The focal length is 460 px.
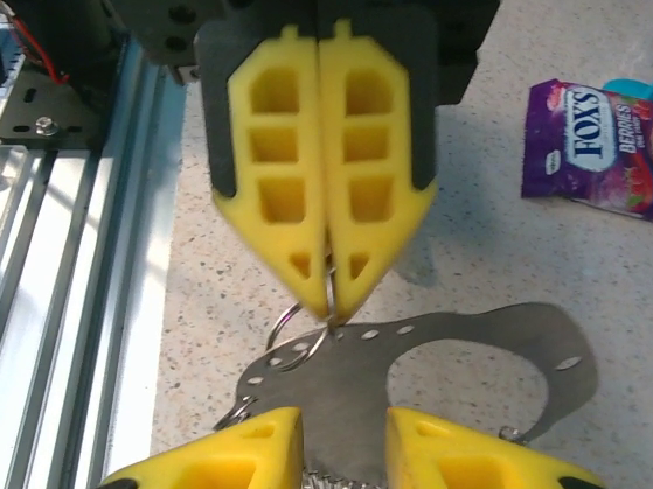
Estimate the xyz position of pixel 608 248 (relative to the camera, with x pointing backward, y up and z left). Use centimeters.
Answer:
(-32.5, -0.3, -20.5)

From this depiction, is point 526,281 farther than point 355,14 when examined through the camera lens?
Yes

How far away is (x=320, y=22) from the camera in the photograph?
101mm

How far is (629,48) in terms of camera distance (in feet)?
1.55

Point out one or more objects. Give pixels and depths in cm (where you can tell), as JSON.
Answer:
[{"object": "purple candy bag", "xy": [617, 152], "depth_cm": 33.6}, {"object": "keyring", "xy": [477, 348]}]

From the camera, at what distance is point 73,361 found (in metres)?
0.25

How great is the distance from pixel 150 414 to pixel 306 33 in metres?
0.21

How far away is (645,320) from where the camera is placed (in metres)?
0.29

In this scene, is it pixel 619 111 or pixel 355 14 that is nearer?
pixel 355 14

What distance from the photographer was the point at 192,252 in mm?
294

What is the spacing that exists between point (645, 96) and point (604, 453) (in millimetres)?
328

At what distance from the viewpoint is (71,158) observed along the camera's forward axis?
12.97 inches

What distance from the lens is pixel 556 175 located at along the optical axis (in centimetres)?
33.7

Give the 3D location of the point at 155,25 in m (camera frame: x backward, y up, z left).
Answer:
(-0.120, 0.056, 0.044)

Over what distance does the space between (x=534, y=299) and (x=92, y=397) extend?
10.70 inches

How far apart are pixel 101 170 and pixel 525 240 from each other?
0.997 ft

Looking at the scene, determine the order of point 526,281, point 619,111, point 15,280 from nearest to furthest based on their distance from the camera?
point 15,280
point 526,281
point 619,111

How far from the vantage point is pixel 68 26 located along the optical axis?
326mm
